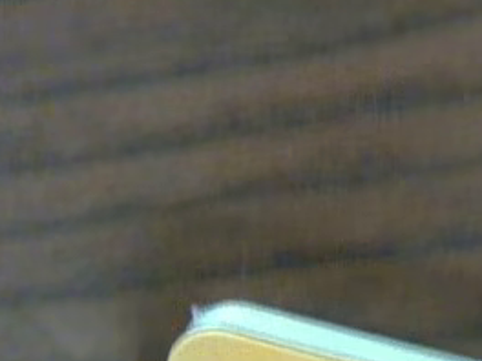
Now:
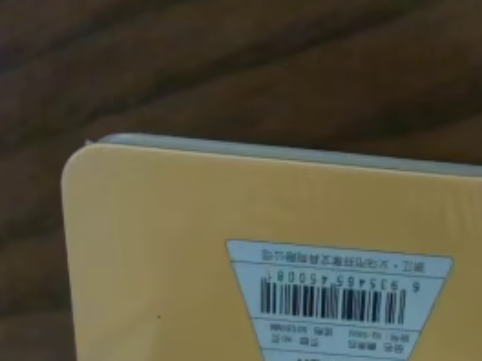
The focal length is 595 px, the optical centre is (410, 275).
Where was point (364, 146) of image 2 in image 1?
[461, 345]
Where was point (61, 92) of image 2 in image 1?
[172, 248]
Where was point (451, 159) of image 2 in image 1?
out of view
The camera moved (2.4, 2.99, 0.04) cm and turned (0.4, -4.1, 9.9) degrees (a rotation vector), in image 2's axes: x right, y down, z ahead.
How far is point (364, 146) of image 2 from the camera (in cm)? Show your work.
Match in image 1: (461, 345)
Lens distortion: small
With the camera's turn undone = (461, 345) rotated by (-0.4, 4.1, -9.9) degrees = (516, 336)
Parallax in y = 336 - 146 = 190 px
Pixels from centre = 336 - 275 = 61 px
Depth = (focal length × move down - pixels from centre × move ahead) / parallax = (595 × 2.99 - 61 × 0.04) / 190 = (1779.05 - 2.44) / 190 = 1776.61 / 190 = 9.4 cm
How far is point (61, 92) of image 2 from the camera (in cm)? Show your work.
Match in image 1: (172, 248)
Lens distortion: small
With the camera's turn undone = (172, 248) rotated by (-0.4, 4.1, -9.9) degrees = (219, 289)
Parallax in y = 289 - 92 = 197 px
Pixels from centre = 289 - 275 = 14 px
Depth = (focal length × move down - pixels from centre × move ahead) / parallax = (595 × 2.99 - 14 × 0.04) / 197 = (1779.05 - 0.56) / 197 = 1778.49 / 197 = 9.0 cm
